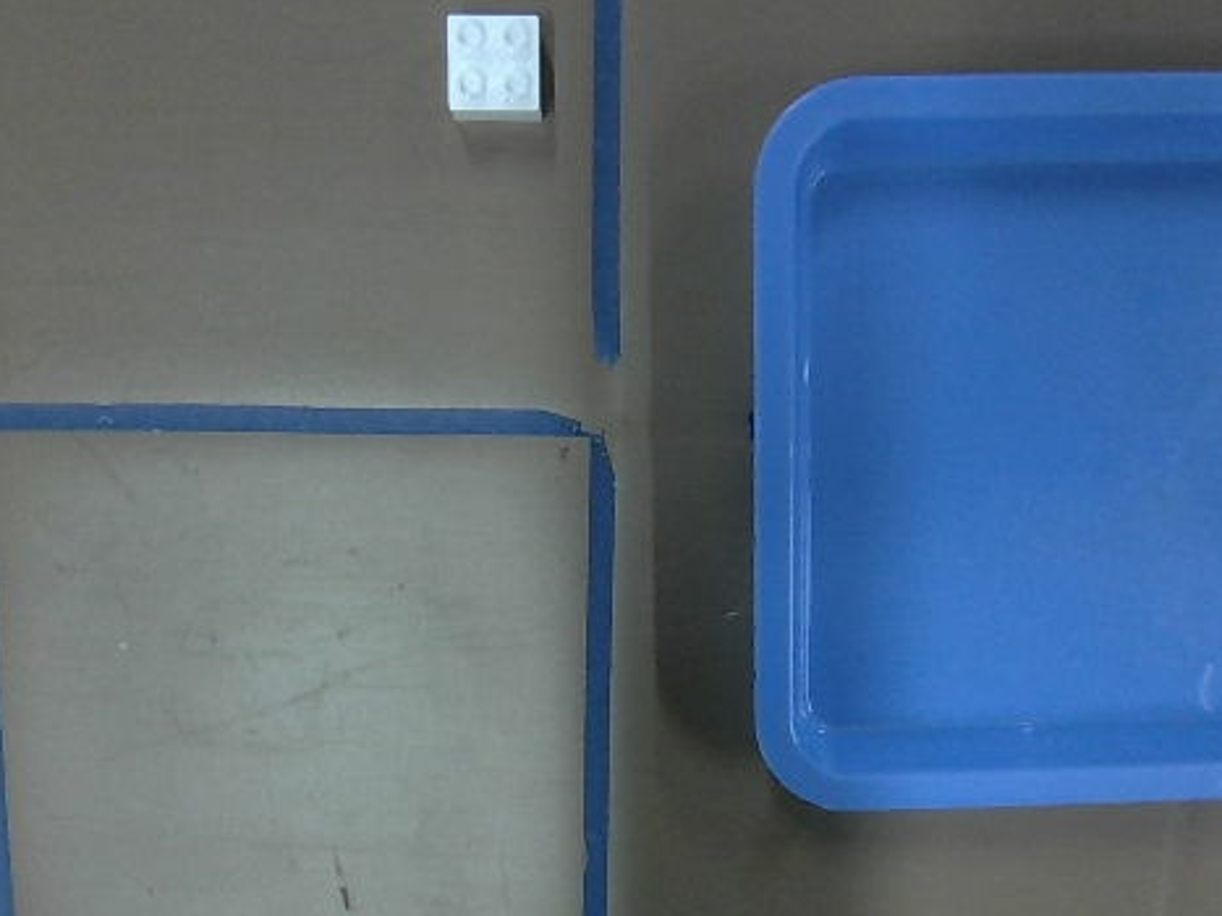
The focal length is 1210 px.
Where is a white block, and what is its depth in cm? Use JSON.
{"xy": [493, 48], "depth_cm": 43.0}
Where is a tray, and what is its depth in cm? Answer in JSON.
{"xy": [1108, 333], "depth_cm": 46.5}
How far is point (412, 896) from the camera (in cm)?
49.8
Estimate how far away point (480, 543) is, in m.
0.473
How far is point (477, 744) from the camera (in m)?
0.488
